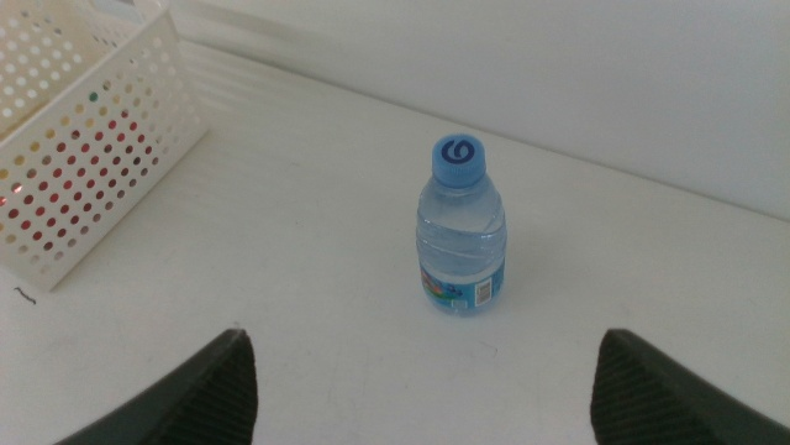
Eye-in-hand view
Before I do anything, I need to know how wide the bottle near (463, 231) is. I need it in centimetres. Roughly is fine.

Approx. 6 centimetres

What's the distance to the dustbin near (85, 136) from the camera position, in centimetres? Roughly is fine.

Approx. 47 centimetres

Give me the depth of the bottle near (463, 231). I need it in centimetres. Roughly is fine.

Approx. 35 centimetres

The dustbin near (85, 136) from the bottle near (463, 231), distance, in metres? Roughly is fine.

Approx. 0.33 metres

